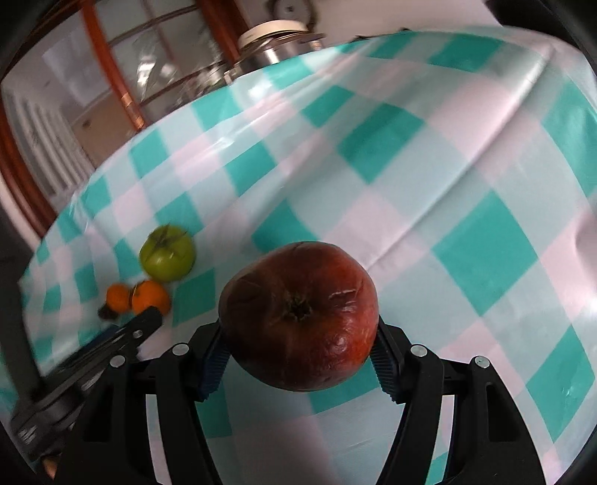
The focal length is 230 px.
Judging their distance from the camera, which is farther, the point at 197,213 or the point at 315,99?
the point at 197,213

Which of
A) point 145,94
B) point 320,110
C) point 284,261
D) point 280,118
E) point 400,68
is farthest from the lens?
point 145,94

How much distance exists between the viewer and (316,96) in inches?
9.21

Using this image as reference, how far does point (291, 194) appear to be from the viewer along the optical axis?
0.193 meters

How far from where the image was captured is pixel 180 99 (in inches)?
40.43

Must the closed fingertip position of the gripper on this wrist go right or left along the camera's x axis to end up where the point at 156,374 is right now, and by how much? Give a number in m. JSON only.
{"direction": "left", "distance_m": 0.048}

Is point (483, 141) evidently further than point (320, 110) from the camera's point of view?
No

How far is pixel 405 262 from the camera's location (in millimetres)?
139

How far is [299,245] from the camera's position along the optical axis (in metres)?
0.093

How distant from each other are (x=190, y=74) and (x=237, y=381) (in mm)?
1519

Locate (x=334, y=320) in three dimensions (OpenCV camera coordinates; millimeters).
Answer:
(11, 24, 74)

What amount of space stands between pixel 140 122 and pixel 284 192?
118.7 centimetres

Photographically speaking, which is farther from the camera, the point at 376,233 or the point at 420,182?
the point at 376,233

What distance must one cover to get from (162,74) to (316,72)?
126.3 cm

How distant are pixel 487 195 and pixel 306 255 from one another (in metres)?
0.110

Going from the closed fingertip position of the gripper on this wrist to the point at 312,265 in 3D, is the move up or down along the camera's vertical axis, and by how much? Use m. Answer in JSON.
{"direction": "up", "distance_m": 0.030}

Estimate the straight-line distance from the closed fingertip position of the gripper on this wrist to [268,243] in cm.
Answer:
9.1

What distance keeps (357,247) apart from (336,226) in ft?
0.069

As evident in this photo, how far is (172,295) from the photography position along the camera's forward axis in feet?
0.745

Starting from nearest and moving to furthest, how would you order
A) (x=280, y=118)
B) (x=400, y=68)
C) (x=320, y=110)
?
(x=400, y=68), (x=320, y=110), (x=280, y=118)

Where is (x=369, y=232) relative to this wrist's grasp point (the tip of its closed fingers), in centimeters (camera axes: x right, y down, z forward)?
(4.4, -4.6, 2.0)

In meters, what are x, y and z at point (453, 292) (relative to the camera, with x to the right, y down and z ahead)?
(0.094, 0.028, 0.118)

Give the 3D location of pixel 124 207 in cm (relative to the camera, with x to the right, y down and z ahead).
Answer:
(-24.7, -5.5, 24.8)

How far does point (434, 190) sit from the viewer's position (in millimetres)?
117

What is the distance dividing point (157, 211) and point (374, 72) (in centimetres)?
30.2

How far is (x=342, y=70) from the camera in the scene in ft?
0.735

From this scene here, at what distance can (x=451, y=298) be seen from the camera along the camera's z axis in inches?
4.64
